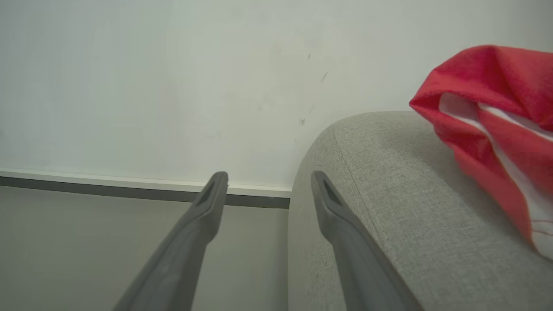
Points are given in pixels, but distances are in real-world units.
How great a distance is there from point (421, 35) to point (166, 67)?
17.48 inches

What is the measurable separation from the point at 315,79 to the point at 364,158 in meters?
0.252

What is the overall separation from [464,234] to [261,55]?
37.1cm

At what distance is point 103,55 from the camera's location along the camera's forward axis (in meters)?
0.370

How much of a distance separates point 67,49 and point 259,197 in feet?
1.592

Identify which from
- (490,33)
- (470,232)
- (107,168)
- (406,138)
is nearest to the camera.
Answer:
(470,232)

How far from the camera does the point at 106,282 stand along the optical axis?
38.5 centimetres

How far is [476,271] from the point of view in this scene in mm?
93

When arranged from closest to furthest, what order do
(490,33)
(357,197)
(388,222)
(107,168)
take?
(388,222) < (357,197) < (490,33) < (107,168)

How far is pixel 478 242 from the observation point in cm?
10.2

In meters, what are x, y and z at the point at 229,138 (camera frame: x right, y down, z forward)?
(-0.105, -0.078, 0.453)

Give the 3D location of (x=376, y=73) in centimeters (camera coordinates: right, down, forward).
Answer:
(17.7, -17.9, 36.7)

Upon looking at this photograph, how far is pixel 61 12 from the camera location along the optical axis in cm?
33.0

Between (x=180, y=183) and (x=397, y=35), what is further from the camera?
(x=180, y=183)

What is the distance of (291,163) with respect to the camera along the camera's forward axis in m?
0.481

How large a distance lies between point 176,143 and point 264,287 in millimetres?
358

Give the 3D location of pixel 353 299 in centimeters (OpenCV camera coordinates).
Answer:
(2.3, 3.9, 6.4)

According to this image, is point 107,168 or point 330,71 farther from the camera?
point 107,168

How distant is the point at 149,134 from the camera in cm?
45.8

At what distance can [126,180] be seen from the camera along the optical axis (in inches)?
20.47

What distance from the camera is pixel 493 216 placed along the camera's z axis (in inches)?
4.32

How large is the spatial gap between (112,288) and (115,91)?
38.3 cm

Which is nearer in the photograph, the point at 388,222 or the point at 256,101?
the point at 388,222
